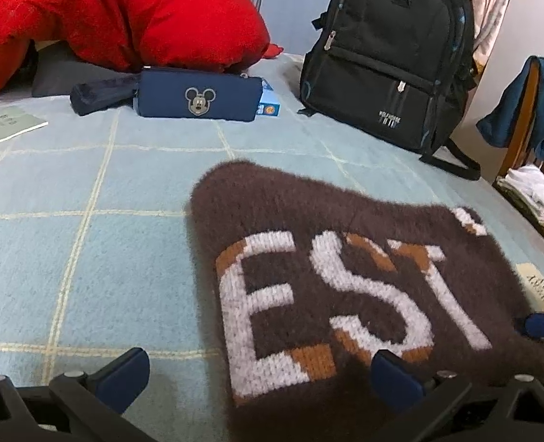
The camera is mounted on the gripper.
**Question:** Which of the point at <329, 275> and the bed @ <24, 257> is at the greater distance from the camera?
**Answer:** bed @ <24, 257>

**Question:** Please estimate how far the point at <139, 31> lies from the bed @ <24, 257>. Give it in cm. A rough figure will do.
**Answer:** 49

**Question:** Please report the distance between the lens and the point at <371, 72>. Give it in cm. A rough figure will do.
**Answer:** 65

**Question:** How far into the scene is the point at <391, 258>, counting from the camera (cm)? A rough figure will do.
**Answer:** 23

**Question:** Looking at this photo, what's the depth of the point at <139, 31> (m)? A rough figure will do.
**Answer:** 0.55

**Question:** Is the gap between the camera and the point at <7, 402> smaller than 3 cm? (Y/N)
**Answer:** N.

